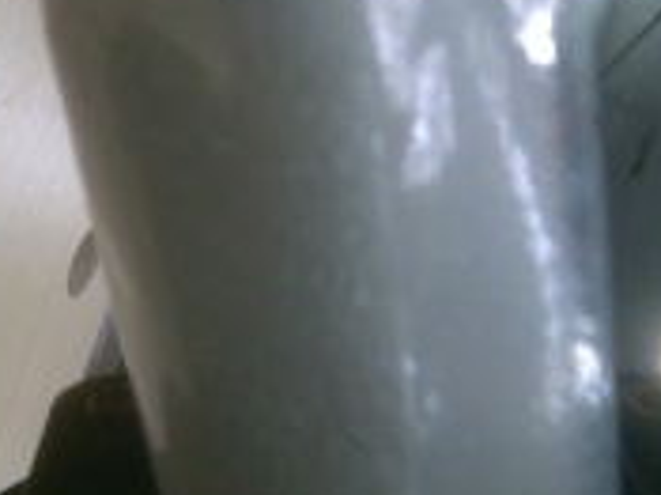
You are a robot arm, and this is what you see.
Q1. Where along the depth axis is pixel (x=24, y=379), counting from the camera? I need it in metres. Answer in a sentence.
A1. The distance between the lens and pixel (x=24, y=379) is 0.536 metres.

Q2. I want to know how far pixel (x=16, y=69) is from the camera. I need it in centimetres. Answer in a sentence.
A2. Relative to the camera, pixel (x=16, y=69) sits at a depth of 37.4 centimetres.

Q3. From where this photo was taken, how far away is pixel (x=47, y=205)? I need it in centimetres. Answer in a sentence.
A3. From the viewpoint of this photo, pixel (x=47, y=205) is 46.9 centimetres away.

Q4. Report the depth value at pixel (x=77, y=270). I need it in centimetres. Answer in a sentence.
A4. The distance from the camera to pixel (x=77, y=270) is 56.1 centimetres.

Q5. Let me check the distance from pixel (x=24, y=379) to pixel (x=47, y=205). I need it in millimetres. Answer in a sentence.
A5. The 3D distance between pixel (x=24, y=379) and pixel (x=47, y=205) comes to 136 millimetres.

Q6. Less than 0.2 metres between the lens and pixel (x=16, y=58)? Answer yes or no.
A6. No.

